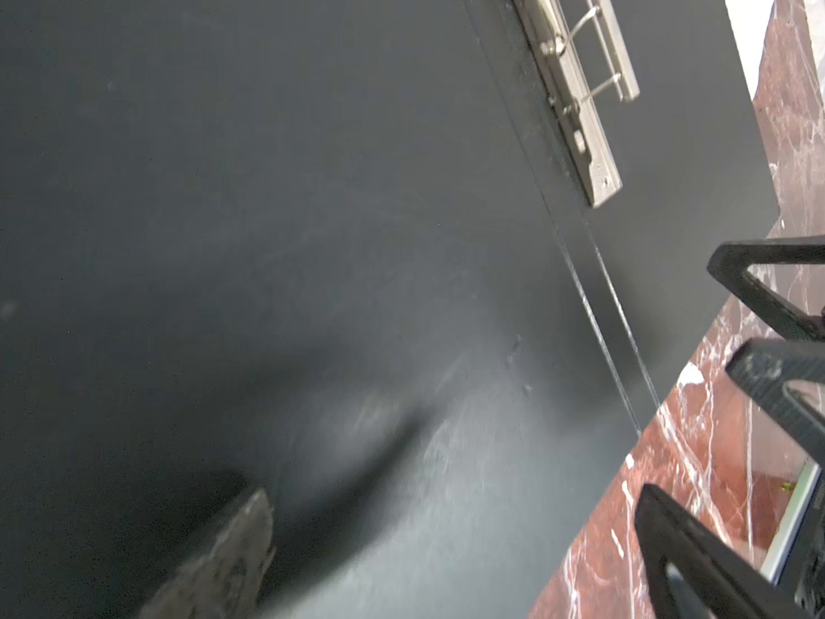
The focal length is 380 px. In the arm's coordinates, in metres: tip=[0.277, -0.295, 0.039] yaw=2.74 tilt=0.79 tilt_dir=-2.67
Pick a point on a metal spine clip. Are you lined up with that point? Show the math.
Metal spine clip: pixel (550, 36)
Spot straight below the gripper: (398, 476)
Gap right in the picture: about 0.066 m
Gap up in the picture: about 0.160 m
Picture right, in the arm's axes = (cos(yaw), sin(yaw)) = (cos(2.74), sin(2.74)) = (-0.920, 0.391)
Picture up, in the arm's axes = (-sin(yaw), cos(yaw)) = (-0.391, -0.920)
Move = gap right * picture right + gap up * picture up = 0.066 * (-0.920, 0.391) + 0.160 * (-0.391, -0.920) = (-0.123, -0.121) m
Target = tip + move = (0.277, -0.295) + (-0.123, -0.121) = (0.154, -0.416) m
Length of the move = sqrt((-0.123)^2 + (-0.121)^2) = 0.173 m
Lined up (within 0.02 m)? 0.173 >= 0.02, so no
